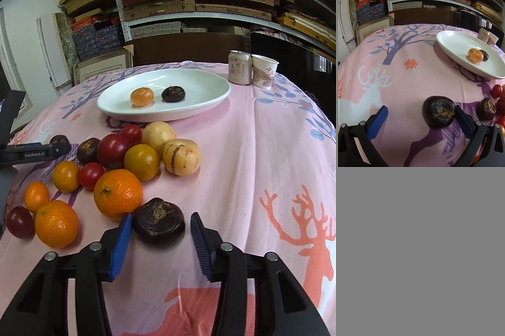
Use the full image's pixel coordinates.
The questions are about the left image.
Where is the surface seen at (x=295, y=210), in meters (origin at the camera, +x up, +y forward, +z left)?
(-0.039, 0.116, -0.126)

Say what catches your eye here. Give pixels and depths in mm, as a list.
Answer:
- paper cup (264, 71): 284 mm
- drink can (239, 67): 310 mm
- white oval plate (200, 85): 318 mm
- dark chestnut-like fruit (173, 94): 258 mm

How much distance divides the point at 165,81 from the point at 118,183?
0.33 m

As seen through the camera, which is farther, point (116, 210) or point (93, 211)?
point (93, 211)

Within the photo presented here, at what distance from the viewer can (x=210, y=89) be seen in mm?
298

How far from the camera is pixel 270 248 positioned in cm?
10.0

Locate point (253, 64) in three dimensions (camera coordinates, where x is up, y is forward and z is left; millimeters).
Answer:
(264, 296, -218)

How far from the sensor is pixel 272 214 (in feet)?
0.39

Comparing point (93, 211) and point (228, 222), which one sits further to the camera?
point (93, 211)

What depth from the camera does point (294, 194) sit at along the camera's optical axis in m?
0.13

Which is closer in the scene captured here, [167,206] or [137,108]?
[167,206]

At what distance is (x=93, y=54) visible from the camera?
111.9 cm

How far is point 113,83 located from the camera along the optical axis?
43.7 centimetres

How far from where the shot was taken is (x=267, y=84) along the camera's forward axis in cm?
31.0

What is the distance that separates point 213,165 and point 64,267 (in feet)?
0.53

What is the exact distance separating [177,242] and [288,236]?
0.10 metres

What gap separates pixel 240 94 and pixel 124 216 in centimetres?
33.4

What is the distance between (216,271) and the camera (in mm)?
60
